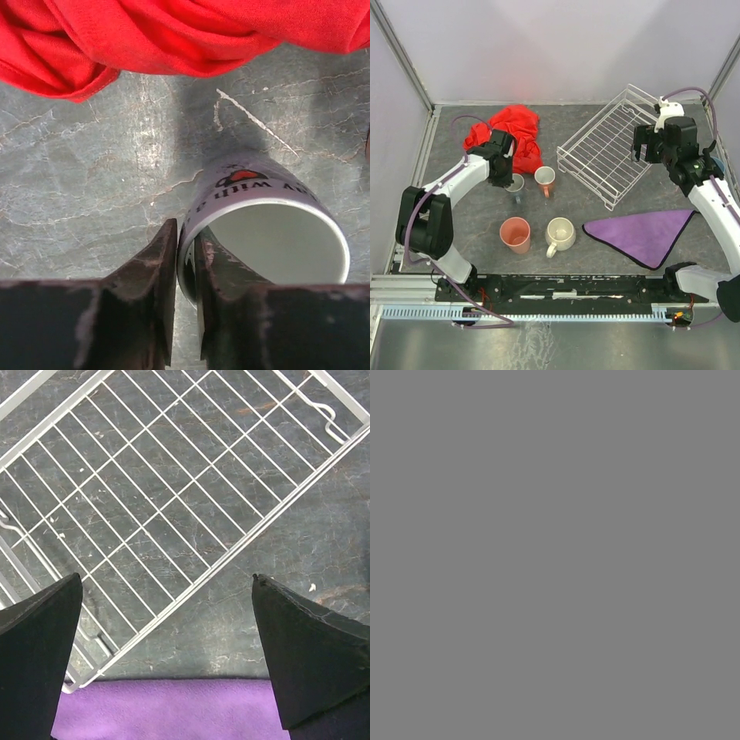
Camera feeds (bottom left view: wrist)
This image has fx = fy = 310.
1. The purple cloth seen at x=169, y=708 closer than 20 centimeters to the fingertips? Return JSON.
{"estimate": false}
